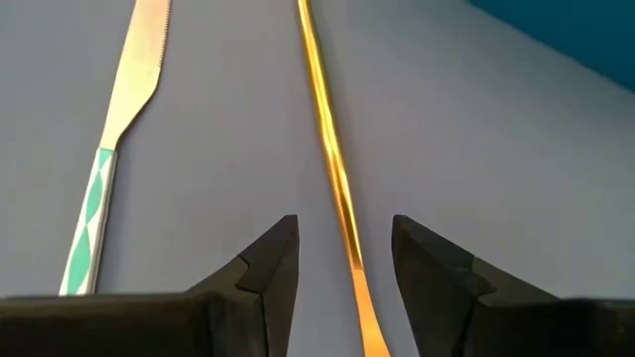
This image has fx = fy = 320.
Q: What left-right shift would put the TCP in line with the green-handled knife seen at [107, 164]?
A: 0.112 m to the left
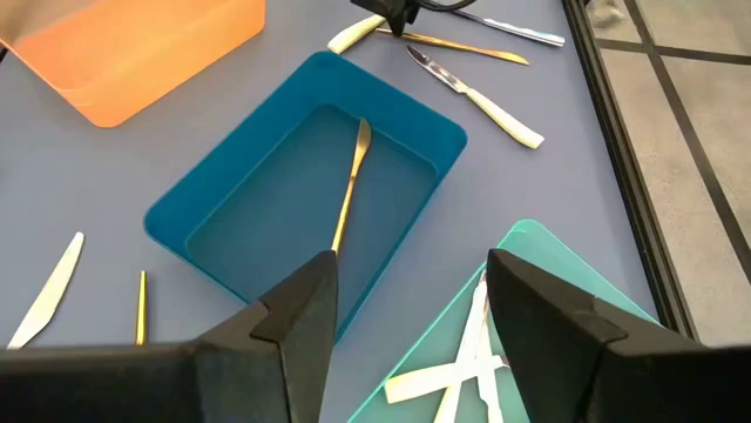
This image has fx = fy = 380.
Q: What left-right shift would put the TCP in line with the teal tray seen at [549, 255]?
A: 0.158 m to the right
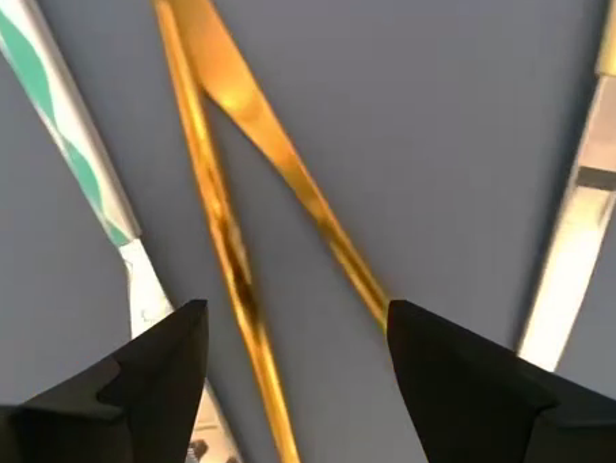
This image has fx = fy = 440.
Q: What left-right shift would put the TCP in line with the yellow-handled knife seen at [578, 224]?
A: 0.080 m to the right
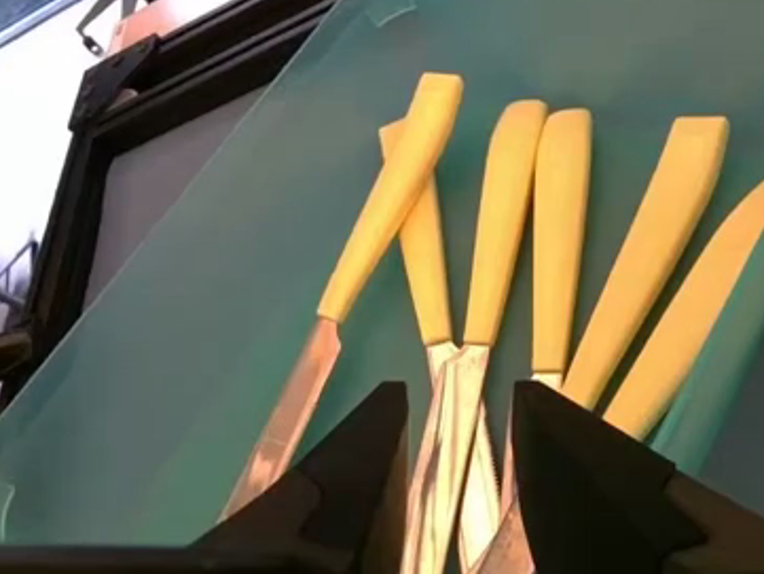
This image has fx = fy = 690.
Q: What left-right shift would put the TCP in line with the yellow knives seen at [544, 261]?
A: 0.040 m to the right
